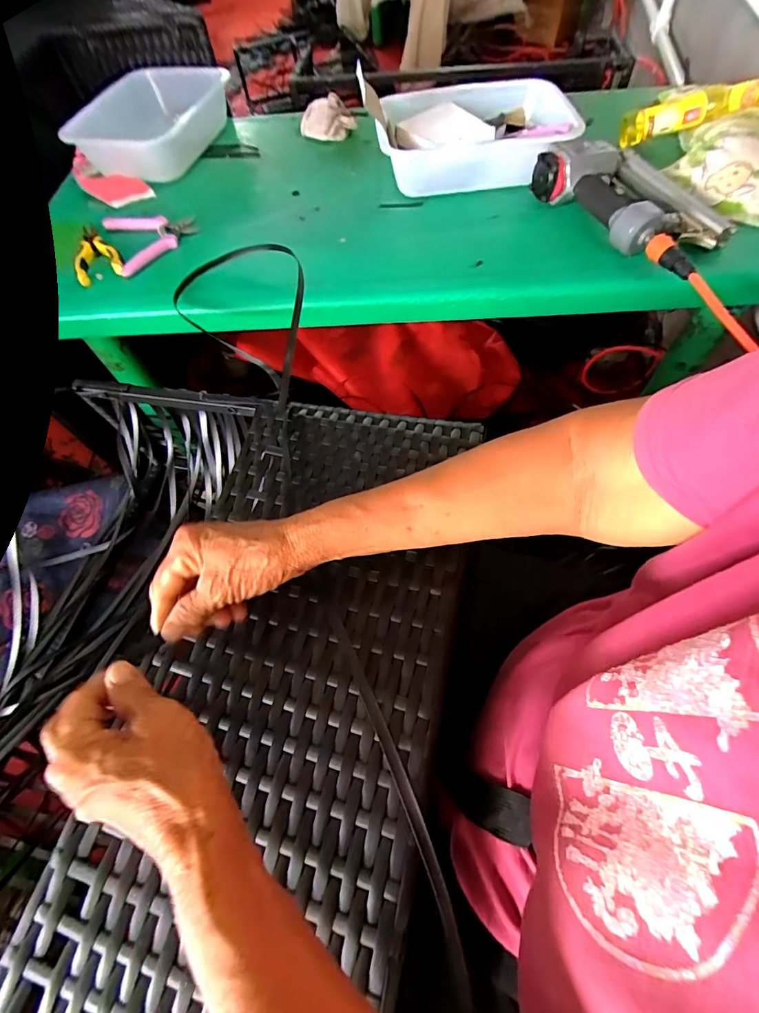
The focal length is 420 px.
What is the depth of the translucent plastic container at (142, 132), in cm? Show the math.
Edges: (60, 128), (225, 127)
Actual span across the view ≈ 29.8 cm
Apparent span = √((225 - 60)² + (128 - 127)²) = 165 px
Depth = focal length × actual span / apparent span = 420 × 29.8 / 165 = 75.9 cm
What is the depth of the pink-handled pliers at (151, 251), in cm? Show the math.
Edges: (105, 227), (196, 228)
Actual span across the view ≈ 13.8 cm
Apparent span = √((196 - 105)² + (228 - 227)²) = 91 px
Depth = focal length × actual span / apparent span = 420 × 13.8 / 91 = 63.7 cm
